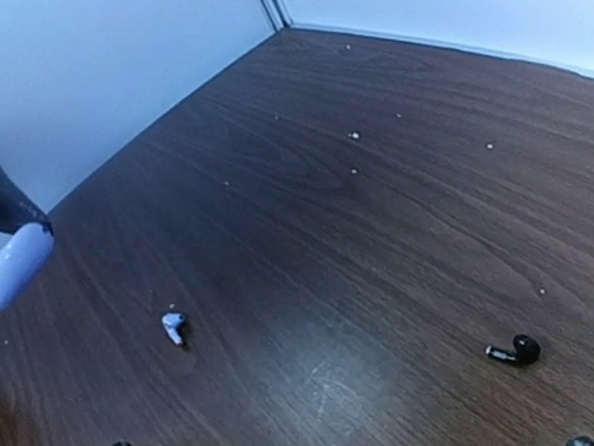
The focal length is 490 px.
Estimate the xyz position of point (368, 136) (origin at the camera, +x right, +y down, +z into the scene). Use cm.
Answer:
(6.9, -8.3, 46.8)

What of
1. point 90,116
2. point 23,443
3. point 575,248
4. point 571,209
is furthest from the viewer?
point 90,116

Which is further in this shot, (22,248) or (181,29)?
(181,29)

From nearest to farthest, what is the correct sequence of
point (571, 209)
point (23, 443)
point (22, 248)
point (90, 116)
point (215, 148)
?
1. point (22, 248)
2. point (571, 209)
3. point (23, 443)
4. point (215, 148)
5. point (90, 116)

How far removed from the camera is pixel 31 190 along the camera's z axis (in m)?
0.68

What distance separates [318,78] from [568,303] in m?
0.43

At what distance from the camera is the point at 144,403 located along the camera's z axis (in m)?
0.35

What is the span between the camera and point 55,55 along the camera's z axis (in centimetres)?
63.6

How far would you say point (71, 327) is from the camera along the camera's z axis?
45.3 cm

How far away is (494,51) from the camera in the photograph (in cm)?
49.6

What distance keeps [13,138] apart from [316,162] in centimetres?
47.3

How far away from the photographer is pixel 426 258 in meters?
0.34

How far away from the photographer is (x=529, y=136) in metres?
0.38

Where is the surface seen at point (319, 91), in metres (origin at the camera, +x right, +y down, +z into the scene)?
(0.026, -0.156, 0.573)

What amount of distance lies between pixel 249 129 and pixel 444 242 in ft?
1.02

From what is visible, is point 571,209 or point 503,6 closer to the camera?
point 571,209

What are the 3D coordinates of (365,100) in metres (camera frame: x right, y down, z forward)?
(0.073, -0.132, 0.516)

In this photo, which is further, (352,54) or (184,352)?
(352,54)

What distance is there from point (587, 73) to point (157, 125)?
1.883 ft

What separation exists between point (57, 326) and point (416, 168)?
388 mm

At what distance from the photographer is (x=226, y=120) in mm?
616

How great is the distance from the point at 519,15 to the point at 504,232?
0.900 feet

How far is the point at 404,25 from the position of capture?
603 mm
